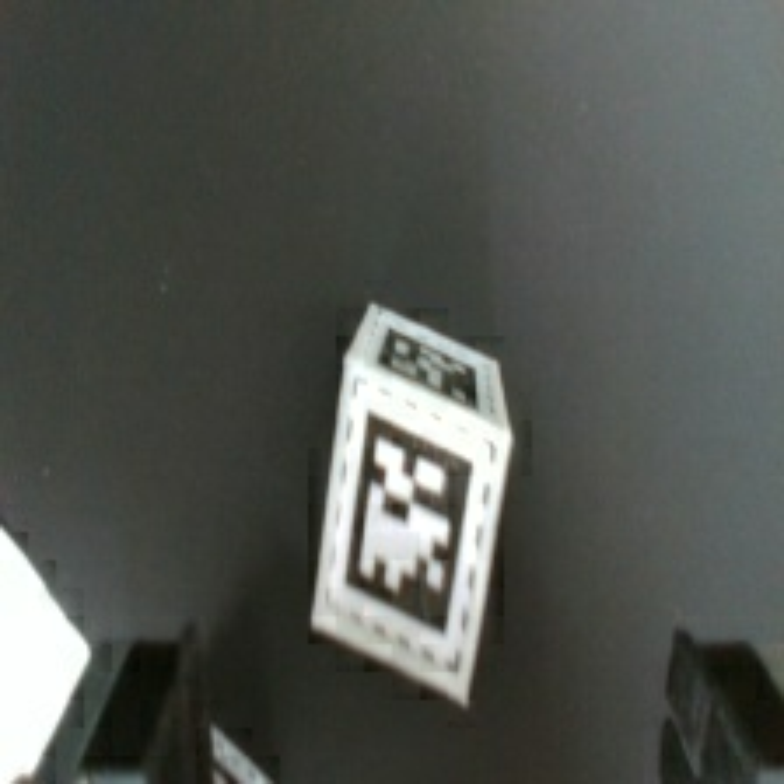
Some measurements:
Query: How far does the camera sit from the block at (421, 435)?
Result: The block at (421, 435) sits about 0.100 meters away.
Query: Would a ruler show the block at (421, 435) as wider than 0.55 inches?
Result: Yes.
